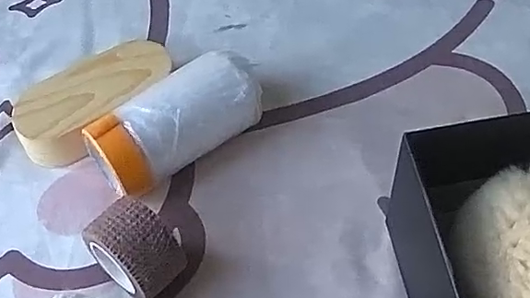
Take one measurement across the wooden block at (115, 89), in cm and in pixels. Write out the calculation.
Real size ≈ 9.1 cm
Opposite edges: (21, 141), (170, 59)
Size in pixels = sqrt((170 - 21)^2 + (141 - 59)^2) = 170 px
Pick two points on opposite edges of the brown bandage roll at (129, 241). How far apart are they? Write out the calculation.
Real size ≈ 4.2 cm
Opposite edges: (103, 211), (168, 284)
Size in pixels = sqrt((168 - 103)^2 + (284 - 211)^2) = 98 px
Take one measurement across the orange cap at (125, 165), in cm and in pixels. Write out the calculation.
Real size ≈ 4.2 cm
Opposite edges: (93, 121), (145, 192)
Size in pixels = sqrt((145 - 93)^2 + (192 - 121)^2) = 88 px
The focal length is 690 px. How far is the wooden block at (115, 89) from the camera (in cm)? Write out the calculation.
Distance from the camera = focal length * real size / size in pixels = 690 * 9.1 / 170 = 36.9 cm
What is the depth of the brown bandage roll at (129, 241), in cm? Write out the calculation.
Distance from the camera = focal length * real size / size in pixels = 690 * 4.2 / 98 = 29.6 cm
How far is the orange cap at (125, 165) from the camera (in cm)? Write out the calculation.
Distance from the camera = focal length * real size / size in pixels = 690 * 4.2 / 88 = 32.9 cm
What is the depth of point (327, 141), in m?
0.358
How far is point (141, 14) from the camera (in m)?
0.417
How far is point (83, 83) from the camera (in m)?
0.356
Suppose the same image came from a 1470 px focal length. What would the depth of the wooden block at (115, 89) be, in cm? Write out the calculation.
Distance from the camera = focal length * real size / size in pixels = 1470 * 9.1 / 170 = 78.7 cm
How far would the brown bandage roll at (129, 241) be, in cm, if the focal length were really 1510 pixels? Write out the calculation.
Distance from the camera = focal length * real size / size in pixels = 1510 * 4.2 / 98 = 64.7 cm
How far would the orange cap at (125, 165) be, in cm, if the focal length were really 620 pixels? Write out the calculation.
Distance from the camera = focal length * real size / size in pixels = 620 * 4.2 / 88 = 29.6 cm
